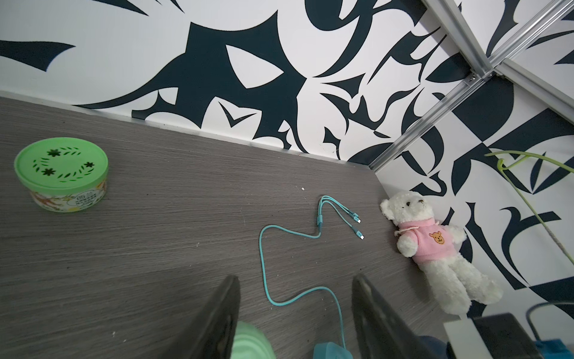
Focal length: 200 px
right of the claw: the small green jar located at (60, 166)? no
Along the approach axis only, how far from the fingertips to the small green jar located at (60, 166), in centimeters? 12.9 centimeters.
